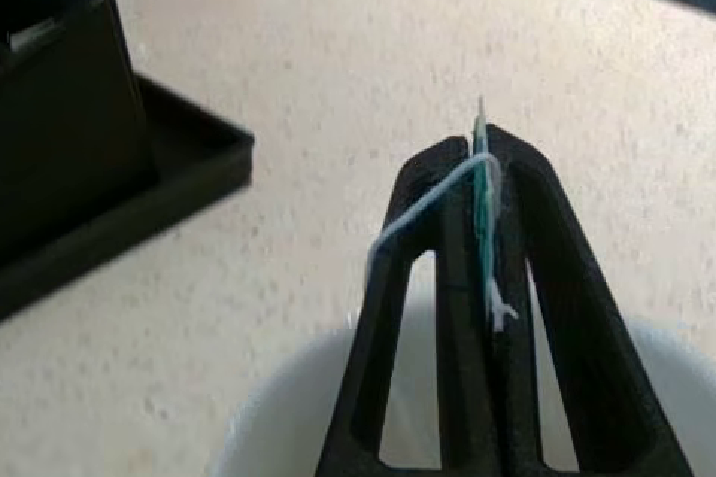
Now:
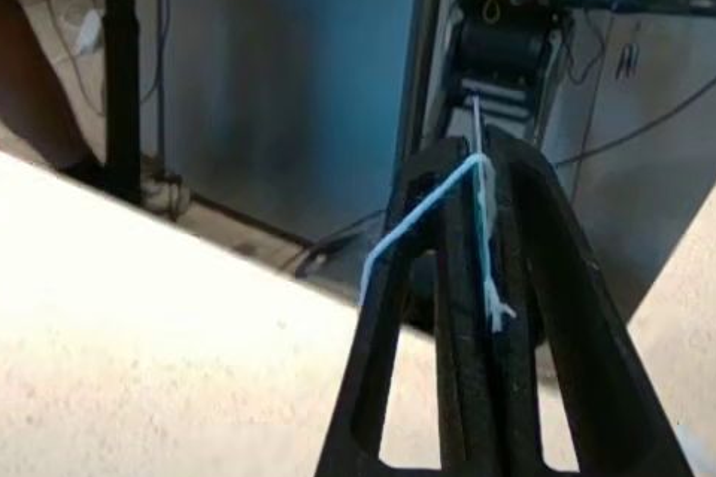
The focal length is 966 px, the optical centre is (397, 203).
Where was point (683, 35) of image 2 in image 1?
out of view
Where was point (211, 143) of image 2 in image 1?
hidden
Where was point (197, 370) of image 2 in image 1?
out of view
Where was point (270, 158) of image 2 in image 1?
out of view
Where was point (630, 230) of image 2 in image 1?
out of view
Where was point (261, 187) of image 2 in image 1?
out of view
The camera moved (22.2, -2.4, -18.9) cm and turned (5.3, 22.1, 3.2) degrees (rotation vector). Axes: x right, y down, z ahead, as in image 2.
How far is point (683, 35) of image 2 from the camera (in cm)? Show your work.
Match in image 1: out of view, so can't triangulate
Depth by eye ≈ 149.2 cm
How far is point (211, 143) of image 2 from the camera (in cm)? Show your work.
Match in image 1: hidden, so can't triangulate
Depth by eye ≈ 212.2 cm
